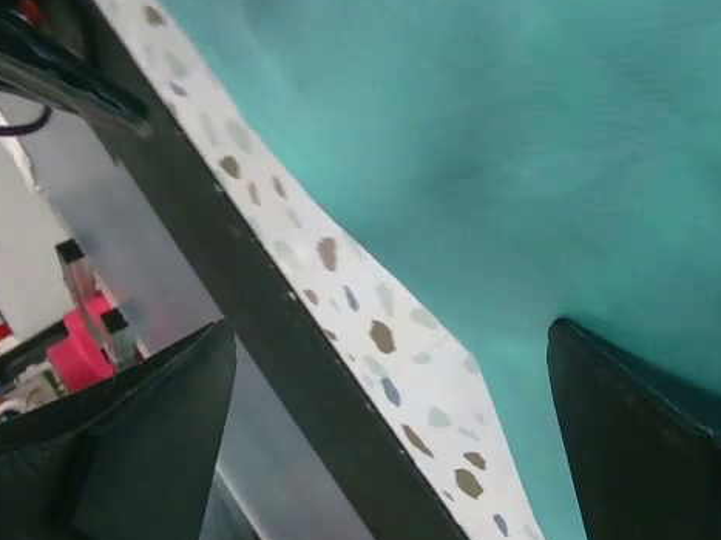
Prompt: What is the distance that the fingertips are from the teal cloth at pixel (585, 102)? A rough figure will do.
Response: 70 millimeters

